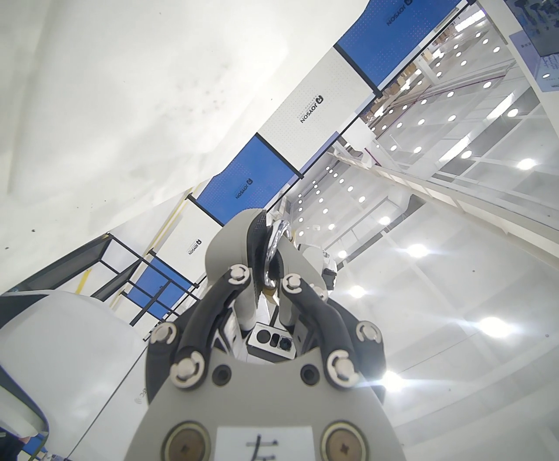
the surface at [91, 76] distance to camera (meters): 0.10
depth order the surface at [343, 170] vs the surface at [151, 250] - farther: surface at [343, 170]
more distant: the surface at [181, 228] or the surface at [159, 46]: surface at [181, 228]
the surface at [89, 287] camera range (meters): 2.80
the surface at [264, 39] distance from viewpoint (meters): 0.22
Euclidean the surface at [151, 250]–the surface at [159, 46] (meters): 5.27
